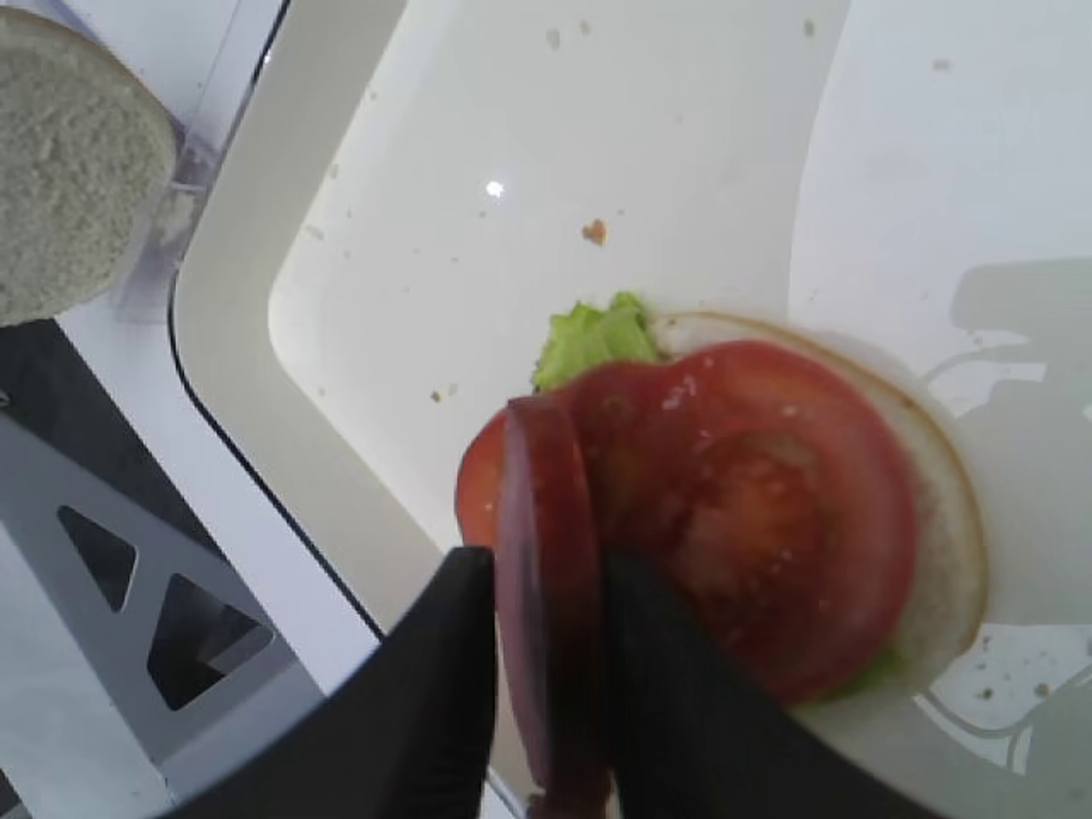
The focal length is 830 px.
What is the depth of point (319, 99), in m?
0.207
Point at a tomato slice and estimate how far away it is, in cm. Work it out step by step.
Position in the image: (741, 464)
Edges: (609, 366), (898, 615)
Size in the image = √((898 - 609)² + (615 - 366)²) = 381 px
Real size ≈ 6.5 cm
Distance from the camera = focal length × real size / size in the image = 830 × 6.5 / 381 = 14.2 cm
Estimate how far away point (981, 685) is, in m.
0.146
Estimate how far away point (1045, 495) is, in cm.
13.9
